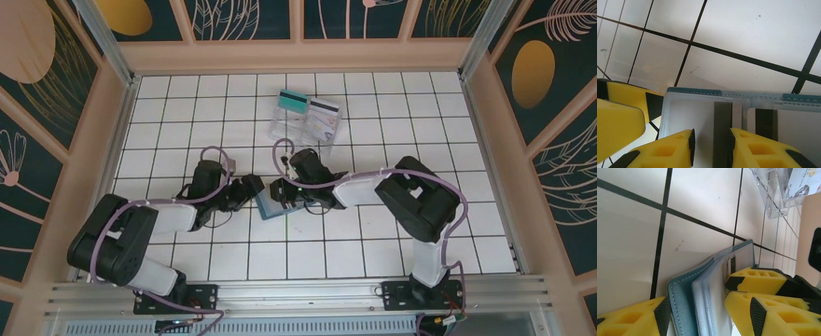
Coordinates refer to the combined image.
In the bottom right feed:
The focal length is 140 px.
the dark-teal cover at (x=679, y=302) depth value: 98 mm
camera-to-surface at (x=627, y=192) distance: 76 mm
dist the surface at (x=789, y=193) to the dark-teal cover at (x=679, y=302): 255 mm
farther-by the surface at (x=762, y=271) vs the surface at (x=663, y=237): 64 mm
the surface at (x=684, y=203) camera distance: 107 mm
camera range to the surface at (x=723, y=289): 139 mm
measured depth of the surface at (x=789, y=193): 239 mm
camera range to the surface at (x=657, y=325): 73 mm
